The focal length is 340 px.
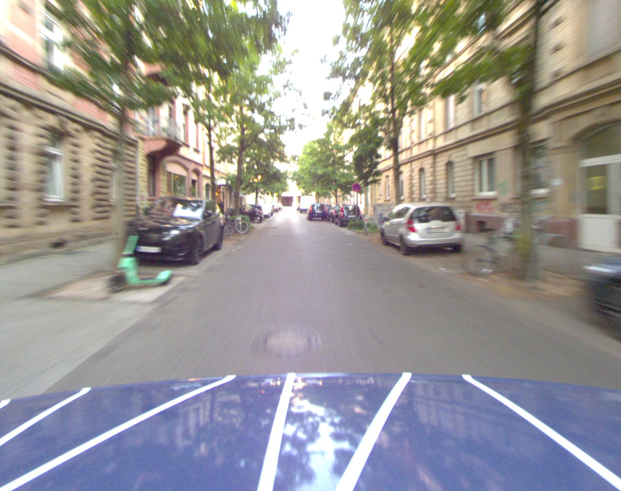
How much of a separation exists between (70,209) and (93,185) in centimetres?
151

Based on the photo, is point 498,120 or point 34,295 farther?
point 498,120

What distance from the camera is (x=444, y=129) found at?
1785 centimetres

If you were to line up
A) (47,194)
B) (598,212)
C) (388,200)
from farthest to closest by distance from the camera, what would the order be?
(388,200)
(598,212)
(47,194)

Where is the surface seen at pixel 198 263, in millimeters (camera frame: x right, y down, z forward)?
(-3009, 450, 9064)

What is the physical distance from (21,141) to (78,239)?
11.3 ft

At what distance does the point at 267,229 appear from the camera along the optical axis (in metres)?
22.6

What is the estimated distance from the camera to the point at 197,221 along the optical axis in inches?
373

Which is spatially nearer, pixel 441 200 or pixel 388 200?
pixel 441 200

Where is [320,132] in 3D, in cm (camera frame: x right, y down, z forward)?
(86, -1011, 2952)

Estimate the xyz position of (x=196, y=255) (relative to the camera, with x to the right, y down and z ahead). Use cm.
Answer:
(-303, 24, 892)

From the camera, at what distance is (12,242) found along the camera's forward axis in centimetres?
782

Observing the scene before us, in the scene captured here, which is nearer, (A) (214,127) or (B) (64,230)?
(B) (64,230)

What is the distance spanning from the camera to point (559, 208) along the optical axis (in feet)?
34.6

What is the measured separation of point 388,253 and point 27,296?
9.97 metres

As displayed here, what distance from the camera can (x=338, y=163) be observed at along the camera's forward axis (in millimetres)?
31555

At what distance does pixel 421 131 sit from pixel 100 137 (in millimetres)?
17500

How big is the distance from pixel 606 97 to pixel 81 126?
48.2 feet

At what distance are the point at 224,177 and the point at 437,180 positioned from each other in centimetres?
1889

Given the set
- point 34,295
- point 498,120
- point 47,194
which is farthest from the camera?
point 498,120

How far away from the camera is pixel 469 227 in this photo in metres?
15.9

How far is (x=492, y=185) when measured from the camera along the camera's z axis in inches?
590

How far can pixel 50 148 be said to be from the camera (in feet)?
31.1
